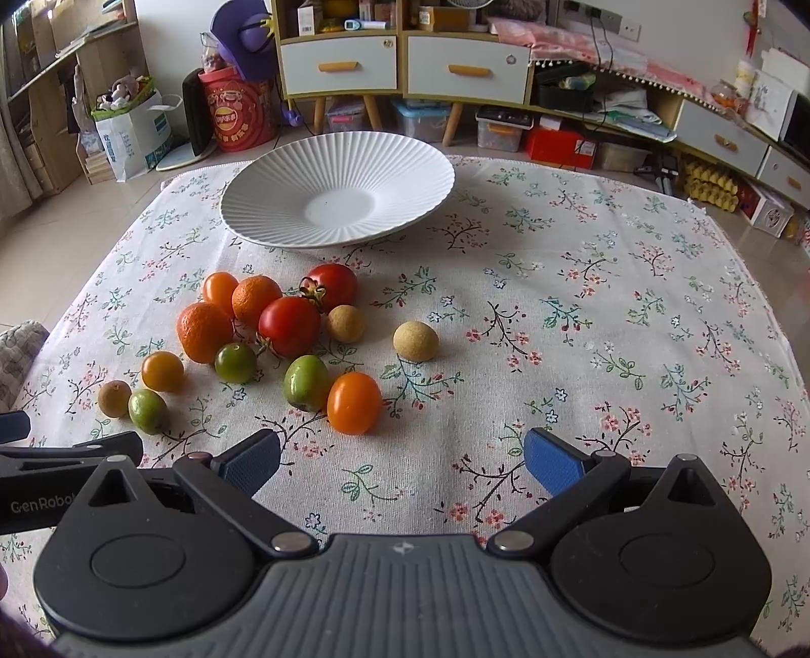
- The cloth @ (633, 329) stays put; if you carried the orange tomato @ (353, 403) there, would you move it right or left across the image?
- Right.
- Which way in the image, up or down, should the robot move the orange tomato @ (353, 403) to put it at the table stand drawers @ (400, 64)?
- Up.
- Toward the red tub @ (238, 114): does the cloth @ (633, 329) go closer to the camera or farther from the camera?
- Farther.
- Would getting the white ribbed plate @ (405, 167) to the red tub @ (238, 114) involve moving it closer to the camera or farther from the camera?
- Farther.
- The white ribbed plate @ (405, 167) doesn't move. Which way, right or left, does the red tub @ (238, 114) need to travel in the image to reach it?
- Right.
